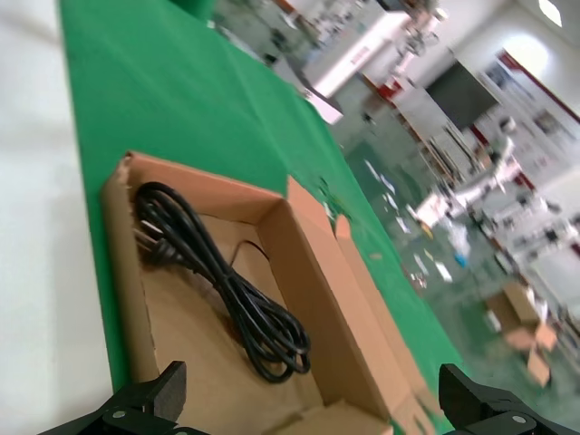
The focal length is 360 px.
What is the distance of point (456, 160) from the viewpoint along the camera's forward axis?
5831mm

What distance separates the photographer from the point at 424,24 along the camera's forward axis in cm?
286.6

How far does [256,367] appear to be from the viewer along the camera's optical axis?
0.938ft

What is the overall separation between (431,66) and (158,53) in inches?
270.08

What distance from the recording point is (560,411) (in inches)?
131.00

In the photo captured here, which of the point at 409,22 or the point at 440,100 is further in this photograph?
the point at 440,100

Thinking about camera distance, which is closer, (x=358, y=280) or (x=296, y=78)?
(x=358, y=280)

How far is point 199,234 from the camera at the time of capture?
27.6 centimetres

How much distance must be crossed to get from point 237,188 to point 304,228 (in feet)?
0.28

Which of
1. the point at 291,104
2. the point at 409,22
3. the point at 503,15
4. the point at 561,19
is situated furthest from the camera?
the point at 503,15

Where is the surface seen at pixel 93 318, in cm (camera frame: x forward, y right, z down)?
(21.5, -12.1, 6.0)

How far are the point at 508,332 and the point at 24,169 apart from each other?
4098 mm

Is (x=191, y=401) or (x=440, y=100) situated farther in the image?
(x=440, y=100)

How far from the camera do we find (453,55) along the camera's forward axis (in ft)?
19.70

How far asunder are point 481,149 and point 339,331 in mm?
5953

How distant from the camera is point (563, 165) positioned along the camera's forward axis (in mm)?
5061

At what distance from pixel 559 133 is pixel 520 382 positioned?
384.9 centimetres

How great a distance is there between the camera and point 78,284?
0.724ft

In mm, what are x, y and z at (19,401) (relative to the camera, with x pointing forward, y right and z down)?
(167, -130, 86)

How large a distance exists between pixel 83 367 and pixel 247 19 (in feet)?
15.44

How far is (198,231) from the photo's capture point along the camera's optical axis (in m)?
0.28

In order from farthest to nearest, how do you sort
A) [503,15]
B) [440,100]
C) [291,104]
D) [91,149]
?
1. [440,100]
2. [503,15]
3. [291,104]
4. [91,149]

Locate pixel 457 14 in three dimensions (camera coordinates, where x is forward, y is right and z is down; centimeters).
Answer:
(553.7, 260.6, -324.9)
